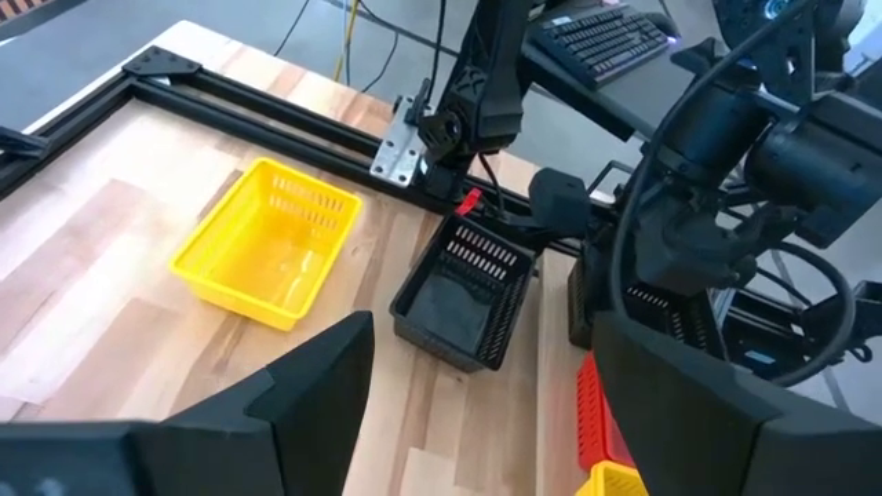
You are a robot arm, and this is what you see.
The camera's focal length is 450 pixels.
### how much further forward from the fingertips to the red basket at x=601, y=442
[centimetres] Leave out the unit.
17.3

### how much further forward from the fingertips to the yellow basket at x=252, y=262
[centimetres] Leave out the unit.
30.8

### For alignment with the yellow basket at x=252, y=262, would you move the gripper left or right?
left

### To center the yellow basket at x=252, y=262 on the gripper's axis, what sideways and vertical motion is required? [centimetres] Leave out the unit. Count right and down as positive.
-19.9, 10.3

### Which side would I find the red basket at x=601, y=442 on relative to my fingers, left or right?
right

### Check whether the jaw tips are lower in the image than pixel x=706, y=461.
no

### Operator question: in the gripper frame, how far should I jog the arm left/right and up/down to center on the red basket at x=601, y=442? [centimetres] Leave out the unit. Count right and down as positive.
10.9, 19.7

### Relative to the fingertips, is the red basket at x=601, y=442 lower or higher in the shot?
lower

